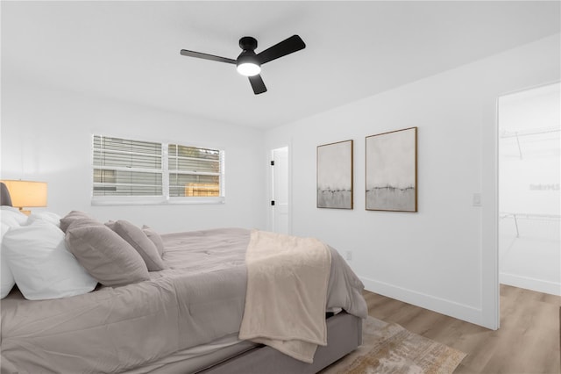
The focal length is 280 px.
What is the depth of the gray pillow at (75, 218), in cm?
182.9
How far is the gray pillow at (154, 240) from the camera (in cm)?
224.0
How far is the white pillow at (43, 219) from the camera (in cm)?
181.6
